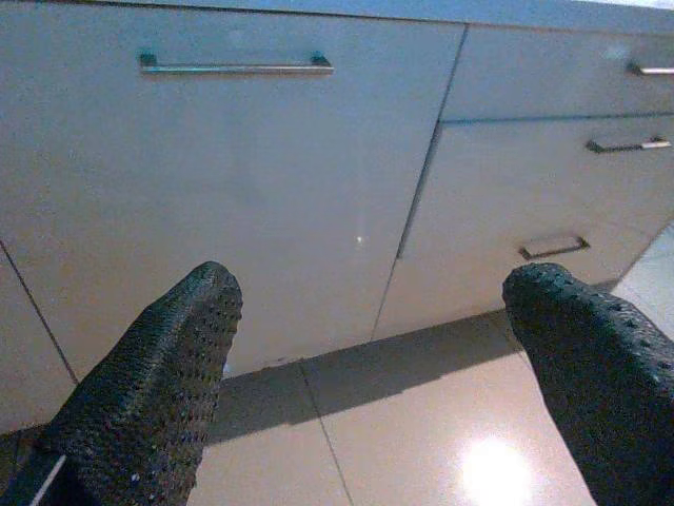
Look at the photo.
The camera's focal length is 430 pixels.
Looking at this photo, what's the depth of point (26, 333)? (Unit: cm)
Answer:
around 59.0 centimeters
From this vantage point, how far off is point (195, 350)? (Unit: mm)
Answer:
around 76 millimeters
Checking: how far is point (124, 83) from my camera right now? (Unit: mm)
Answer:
around 412 millimeters
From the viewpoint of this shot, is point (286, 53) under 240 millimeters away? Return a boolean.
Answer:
false
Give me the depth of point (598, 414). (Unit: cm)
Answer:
around 6.8 centimeters
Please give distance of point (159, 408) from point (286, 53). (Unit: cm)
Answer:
around 45.1 centimeters
